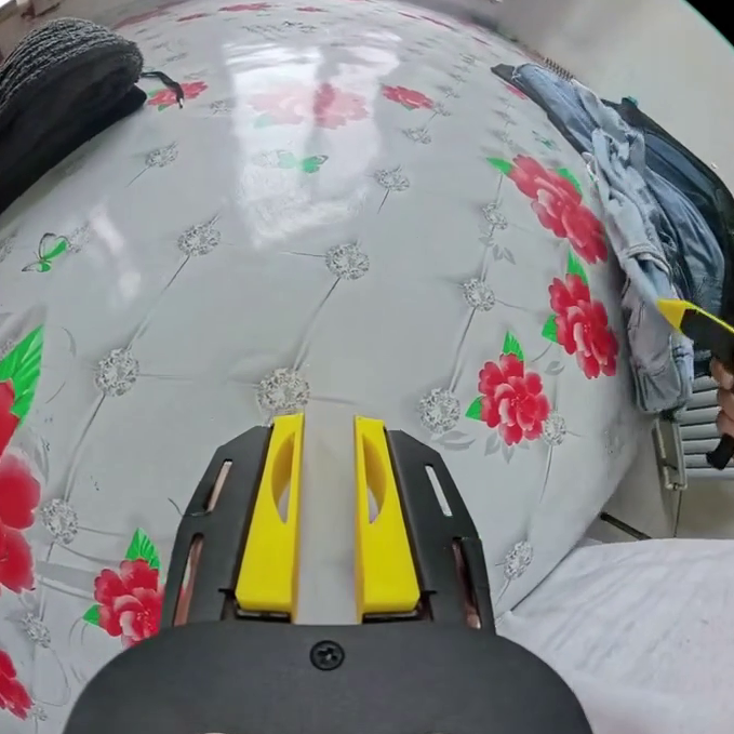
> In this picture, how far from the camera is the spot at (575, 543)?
23.6cm
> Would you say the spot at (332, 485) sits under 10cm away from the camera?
no
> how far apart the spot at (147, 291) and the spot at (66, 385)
9.5cm
